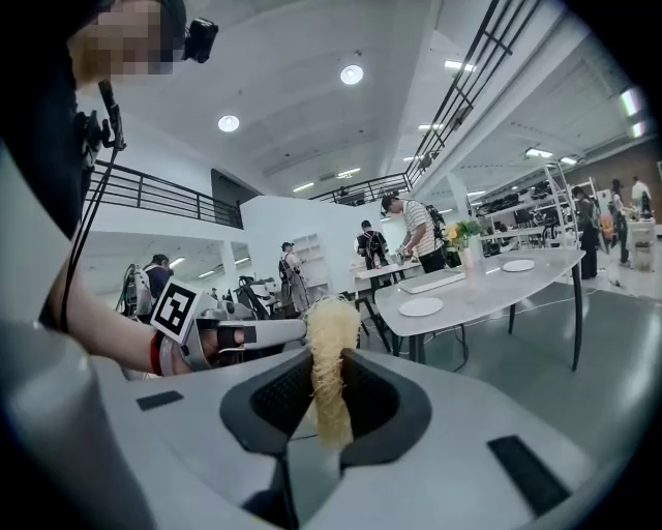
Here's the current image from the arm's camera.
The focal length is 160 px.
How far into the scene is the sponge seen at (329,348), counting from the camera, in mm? 102mm
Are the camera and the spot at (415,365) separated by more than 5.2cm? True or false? true
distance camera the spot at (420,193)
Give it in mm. 4508mm
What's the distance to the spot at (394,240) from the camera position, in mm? 4808mm
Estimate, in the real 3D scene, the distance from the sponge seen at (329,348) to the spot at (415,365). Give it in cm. 6cm
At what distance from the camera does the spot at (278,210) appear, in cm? 435cm
